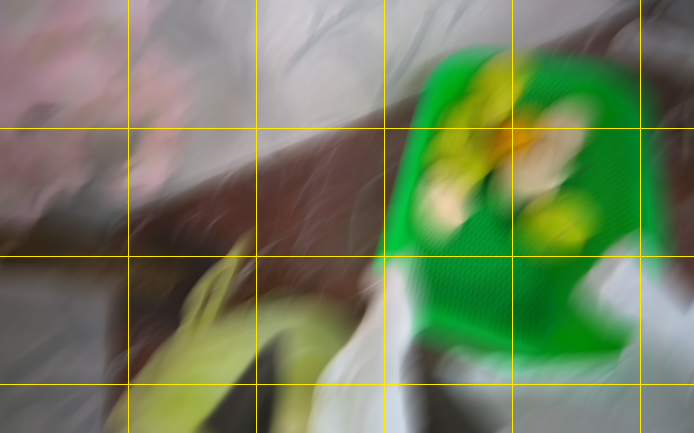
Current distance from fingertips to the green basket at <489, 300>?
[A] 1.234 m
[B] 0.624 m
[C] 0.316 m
C
